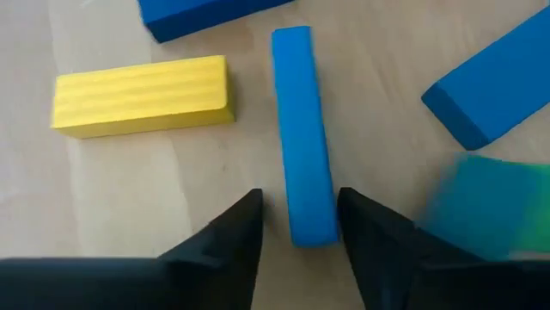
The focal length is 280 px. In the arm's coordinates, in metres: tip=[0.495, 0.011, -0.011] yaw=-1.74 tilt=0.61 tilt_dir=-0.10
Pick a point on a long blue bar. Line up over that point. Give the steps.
Long blue bar: at (302, 138)
Spot straight below the gripper: (302, 206)
Offset right in the picture ≈ 0.000 m
Offset up in the picture ≈ 0.018 m
Picture right, in the arm's axes = (cos(yaw), sin(yaw)) = (cos(-1.74), sin(-1.74)) = (-0.168, -0.986)
Picture up, in the arm's axes = (-sin(yaw), cos(yaw)) = (0.986, -0.168)
Move = offset right * picture right + offset up * picture up = 0.000 * (-0.168, -0.986) + 0.018 * (0.986, -0.168) = (0.018, -0.003) m
Target = tip + move = (0.495, 0.011) + (0.018, -0.003) = (0.513, 0.008) m
Distance to move = sqrt(0.018^2 + (-0.003)^2) = 0.018 m
Already lined up (within 0.02 m)? 0.018 < 0.02, so yes
